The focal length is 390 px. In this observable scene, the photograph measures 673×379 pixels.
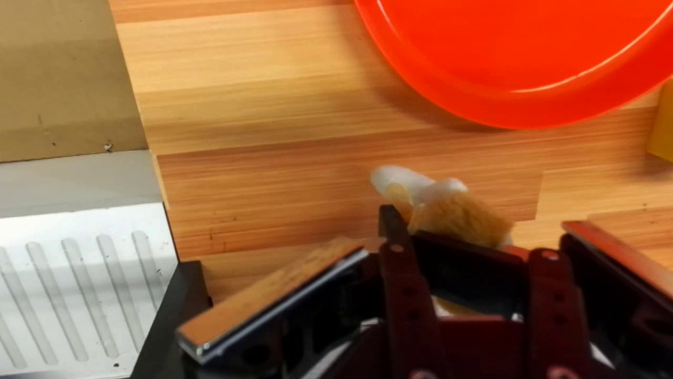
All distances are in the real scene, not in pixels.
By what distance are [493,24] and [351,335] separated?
14.3cm

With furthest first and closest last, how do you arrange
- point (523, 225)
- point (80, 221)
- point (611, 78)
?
point (523, 225), point (80, 221), point (611, 78)

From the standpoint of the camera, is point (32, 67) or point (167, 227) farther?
point (32, 67)

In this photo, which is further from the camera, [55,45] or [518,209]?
[55,45]

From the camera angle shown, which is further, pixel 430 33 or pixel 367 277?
pixel 430 33

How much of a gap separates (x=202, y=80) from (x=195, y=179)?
0.176 feet

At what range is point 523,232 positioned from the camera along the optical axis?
23.6cm

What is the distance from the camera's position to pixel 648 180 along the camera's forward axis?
0.23m

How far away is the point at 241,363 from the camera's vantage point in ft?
0.28

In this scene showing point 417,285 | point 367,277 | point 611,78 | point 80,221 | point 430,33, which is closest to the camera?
point 417,285

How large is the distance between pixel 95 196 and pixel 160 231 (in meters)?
0.05

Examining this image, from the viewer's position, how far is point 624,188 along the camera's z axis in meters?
0.23

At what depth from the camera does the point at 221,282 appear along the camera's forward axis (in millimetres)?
234

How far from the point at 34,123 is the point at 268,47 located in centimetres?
23.2

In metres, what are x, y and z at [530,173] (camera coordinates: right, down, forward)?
(0.110, -0.009, 0.220)

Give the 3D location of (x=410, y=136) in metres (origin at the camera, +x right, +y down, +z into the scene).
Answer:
(0.039, -0.029, 0.206)

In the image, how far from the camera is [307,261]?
117mm

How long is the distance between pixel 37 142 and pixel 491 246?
0.34 metres

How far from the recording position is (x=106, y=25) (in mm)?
265

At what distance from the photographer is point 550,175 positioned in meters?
0.22

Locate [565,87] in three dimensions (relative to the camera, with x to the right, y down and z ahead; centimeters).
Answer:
(11.3, -5.1, 19.2)

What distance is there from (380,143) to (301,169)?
0.04 metres

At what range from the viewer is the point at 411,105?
19.8 centimetres
